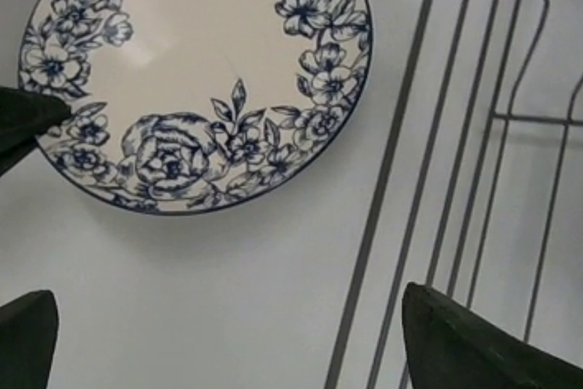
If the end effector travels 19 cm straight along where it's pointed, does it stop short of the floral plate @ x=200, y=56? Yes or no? Yes
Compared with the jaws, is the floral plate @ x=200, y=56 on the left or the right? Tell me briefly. Hmm, left.
